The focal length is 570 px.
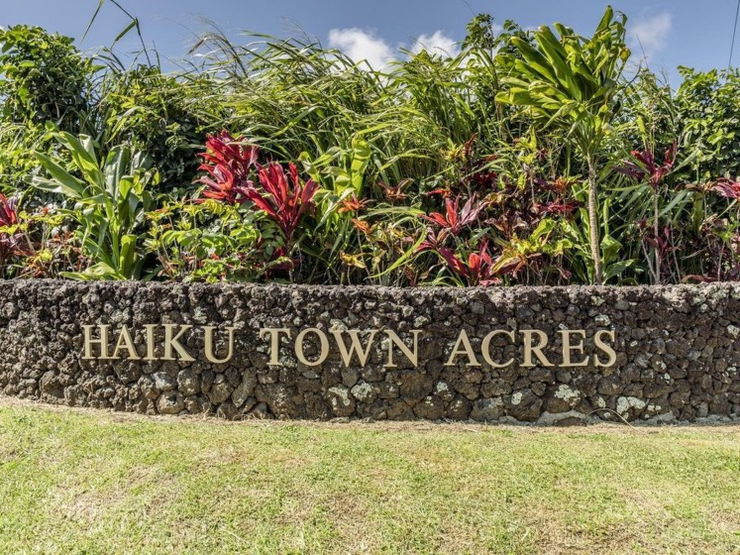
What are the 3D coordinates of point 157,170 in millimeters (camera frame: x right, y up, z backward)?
(-1655, 828, -4435)

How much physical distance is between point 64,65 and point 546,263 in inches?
173

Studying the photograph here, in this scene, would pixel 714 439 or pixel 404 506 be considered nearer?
pixel 404 506

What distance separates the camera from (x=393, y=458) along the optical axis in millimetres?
2746

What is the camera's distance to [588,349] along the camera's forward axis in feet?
11.2

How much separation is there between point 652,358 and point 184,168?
3.65 metres

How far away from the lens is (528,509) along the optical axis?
2.30m

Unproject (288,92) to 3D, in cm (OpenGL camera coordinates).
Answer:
(-62, 142, -438)

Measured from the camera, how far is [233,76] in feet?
16.1

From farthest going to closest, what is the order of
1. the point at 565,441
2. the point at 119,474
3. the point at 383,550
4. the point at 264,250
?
the point at 264,250, the point at 565,441, the point at 119,474, the point at 383,550

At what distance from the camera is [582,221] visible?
164 inches

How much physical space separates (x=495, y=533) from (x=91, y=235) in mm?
3797

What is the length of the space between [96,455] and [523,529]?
200 centimetres

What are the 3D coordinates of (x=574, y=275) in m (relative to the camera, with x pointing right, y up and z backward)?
(1.48, 0.02, -4.18)

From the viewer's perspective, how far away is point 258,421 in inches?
134

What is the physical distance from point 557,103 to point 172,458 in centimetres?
307

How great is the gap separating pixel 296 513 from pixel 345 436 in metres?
0.83

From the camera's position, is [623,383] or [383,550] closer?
[383,550]

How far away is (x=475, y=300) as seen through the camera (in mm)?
3361

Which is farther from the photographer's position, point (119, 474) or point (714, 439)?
point (714, 439)

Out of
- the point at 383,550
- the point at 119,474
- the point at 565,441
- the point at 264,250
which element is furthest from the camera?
the point at 264,250

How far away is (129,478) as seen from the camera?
8.32 feet

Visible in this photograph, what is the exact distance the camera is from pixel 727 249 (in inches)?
167
